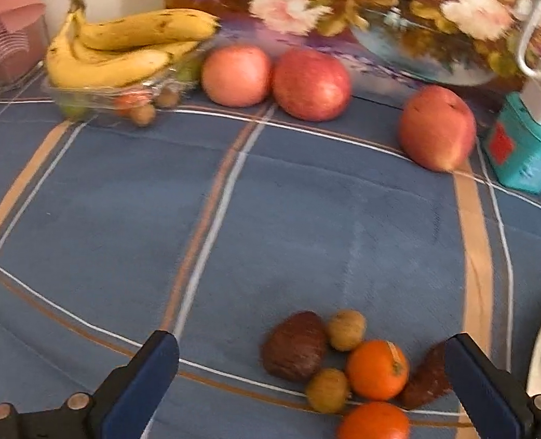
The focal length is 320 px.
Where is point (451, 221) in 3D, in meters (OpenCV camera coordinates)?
(0.145, 0.000, 0.228)

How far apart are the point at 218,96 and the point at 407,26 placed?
7.99 inches

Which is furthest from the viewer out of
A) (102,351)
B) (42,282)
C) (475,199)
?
(475,199)

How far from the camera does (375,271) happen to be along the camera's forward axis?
0.205 m

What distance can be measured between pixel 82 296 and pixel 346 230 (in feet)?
0.639

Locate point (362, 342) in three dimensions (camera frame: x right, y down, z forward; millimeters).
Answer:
(55, 75, 178)

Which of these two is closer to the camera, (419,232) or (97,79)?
(419,232)

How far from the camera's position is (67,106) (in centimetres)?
27.6

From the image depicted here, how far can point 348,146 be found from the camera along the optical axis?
0.274m

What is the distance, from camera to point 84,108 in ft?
0.913

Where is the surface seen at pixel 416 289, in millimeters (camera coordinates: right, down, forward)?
(98, 47, 197)

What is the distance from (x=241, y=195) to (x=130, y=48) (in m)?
0.206

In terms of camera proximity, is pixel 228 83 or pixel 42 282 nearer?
pixel 42 282

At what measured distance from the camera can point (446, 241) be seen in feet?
0.710

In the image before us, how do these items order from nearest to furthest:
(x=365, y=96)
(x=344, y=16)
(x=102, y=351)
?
(x=102, y=351)
(x=344, y=16)
(x=365, y=96)

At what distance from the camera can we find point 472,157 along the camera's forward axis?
0.938ft

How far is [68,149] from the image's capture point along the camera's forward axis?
0.274 meters

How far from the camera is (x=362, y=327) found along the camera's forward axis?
0.169 meters

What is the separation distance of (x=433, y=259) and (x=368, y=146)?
0.403ft

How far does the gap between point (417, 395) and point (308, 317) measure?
0.259 feet

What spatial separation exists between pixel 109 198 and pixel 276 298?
0.519ft

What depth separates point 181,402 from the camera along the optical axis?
6.19 inches

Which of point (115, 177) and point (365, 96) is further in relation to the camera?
point (365, 96)
